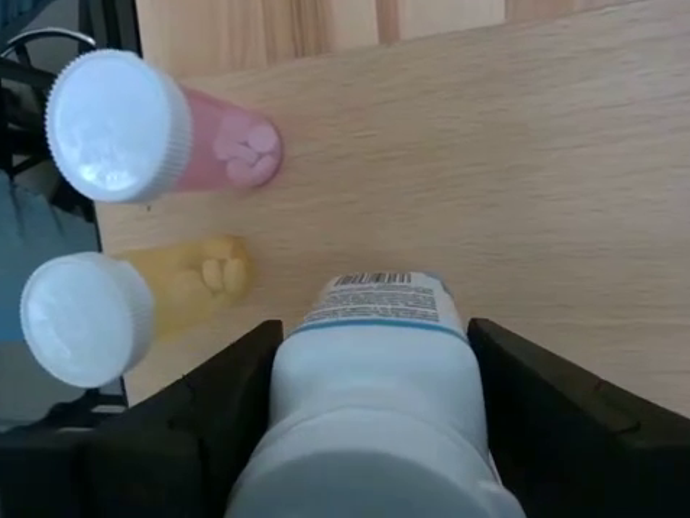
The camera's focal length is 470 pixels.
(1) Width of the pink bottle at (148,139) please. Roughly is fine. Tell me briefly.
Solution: Somewhere near 22 mm.
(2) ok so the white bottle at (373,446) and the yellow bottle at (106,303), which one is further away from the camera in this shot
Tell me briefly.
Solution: Farther: the yellow bottle
